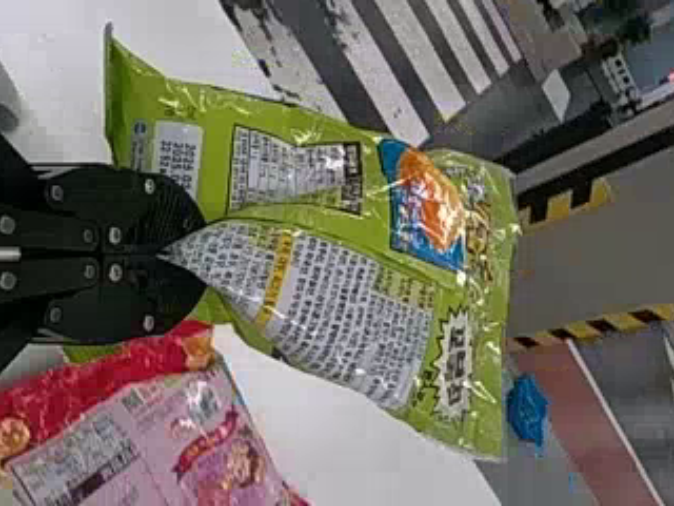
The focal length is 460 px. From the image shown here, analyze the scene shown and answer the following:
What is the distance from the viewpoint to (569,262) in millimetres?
2040

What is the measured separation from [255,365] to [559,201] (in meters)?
1.872

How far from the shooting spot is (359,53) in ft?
7.781

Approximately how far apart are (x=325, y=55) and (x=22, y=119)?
1988 millimetres

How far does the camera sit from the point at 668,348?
596.4cm

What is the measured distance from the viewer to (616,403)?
3.514m

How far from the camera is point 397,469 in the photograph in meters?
0.519

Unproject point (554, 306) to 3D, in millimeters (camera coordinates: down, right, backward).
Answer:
(257, 1044, -2160)

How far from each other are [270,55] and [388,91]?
85.5cm

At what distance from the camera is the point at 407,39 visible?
293.0 centimetres

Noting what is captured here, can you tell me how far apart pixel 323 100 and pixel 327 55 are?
1.017 ft

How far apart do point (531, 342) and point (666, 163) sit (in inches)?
40.73

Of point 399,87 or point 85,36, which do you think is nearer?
point 85,36

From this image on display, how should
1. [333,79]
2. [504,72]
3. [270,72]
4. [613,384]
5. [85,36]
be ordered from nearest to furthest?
1. [85,36]
2. [270,72]
3. [333,79]
4. [613,384]
5. [504,72]

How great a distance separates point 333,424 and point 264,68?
158.5cm

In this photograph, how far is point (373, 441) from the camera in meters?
0.507

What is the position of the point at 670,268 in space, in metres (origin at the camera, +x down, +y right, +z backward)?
(0.065, 1.379, -1.842)

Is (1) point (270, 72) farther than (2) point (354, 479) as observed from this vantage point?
Yes

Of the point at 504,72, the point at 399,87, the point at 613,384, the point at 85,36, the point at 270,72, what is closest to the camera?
the point at 85,36

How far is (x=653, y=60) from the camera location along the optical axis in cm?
1042.9

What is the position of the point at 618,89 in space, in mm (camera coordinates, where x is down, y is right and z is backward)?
(-3910, 6719, -10671)

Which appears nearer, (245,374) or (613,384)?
(245,374)

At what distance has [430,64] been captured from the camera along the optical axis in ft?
10.109
